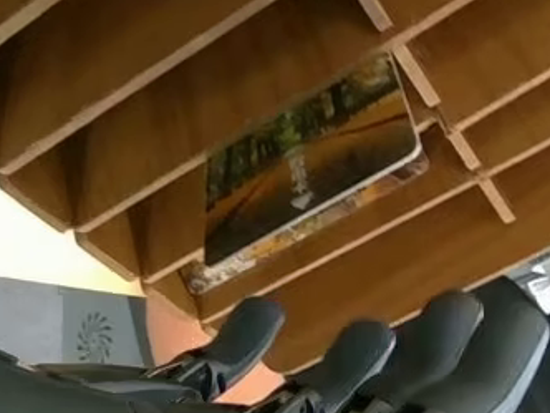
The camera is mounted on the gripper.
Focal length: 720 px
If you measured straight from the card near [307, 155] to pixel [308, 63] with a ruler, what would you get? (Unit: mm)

27

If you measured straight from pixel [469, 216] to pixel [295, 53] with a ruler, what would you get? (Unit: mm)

78

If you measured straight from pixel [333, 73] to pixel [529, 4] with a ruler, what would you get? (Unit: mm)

52

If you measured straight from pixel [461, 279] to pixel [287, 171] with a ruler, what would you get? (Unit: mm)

82

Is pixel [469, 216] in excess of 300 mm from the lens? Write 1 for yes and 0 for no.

0

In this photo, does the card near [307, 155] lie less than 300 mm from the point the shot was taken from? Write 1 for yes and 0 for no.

1

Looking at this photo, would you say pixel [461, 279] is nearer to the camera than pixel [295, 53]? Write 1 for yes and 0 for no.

0

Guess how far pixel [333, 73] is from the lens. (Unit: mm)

168

